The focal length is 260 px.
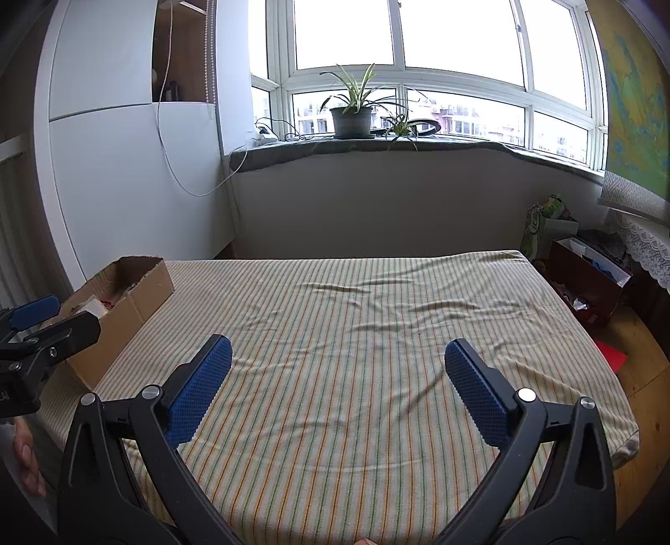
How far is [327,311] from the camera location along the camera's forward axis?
33.3 centimetres

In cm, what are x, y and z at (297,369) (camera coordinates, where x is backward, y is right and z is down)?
(-25.0, -4.0, 10.9)

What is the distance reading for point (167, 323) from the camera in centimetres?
31.6

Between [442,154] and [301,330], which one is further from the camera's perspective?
[442,154]

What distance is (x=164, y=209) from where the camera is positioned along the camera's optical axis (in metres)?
0.549

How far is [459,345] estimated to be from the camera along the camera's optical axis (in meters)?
0.094

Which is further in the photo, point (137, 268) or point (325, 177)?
point (325, 177)

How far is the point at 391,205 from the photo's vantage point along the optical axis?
79.0cm

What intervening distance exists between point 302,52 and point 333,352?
1639 mm

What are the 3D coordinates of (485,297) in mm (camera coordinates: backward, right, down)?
(-326, 217, 48)

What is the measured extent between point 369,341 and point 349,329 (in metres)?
0.032

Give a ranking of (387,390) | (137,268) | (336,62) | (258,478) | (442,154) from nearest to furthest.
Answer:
1. (258,478)
2. (387,390)
3. (137,268)
4. (442,154)
5. (336,62)

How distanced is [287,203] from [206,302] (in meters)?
0.540

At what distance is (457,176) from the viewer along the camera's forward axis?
28.31 inches

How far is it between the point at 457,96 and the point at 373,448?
170.1cm

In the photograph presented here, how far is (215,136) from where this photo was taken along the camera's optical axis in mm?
731

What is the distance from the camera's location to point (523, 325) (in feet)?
0.871
